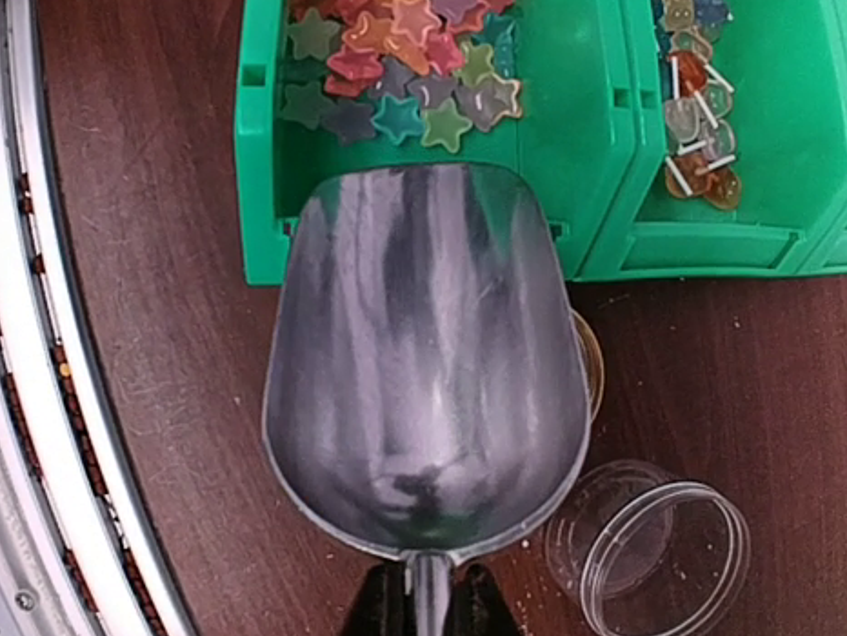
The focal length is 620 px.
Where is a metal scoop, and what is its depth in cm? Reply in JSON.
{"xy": [420, 355], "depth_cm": 9.4}
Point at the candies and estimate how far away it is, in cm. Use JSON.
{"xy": [402, 9], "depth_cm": 23.6}
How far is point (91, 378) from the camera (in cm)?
24.6
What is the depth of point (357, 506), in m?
0.089
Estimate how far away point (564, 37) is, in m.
0.213
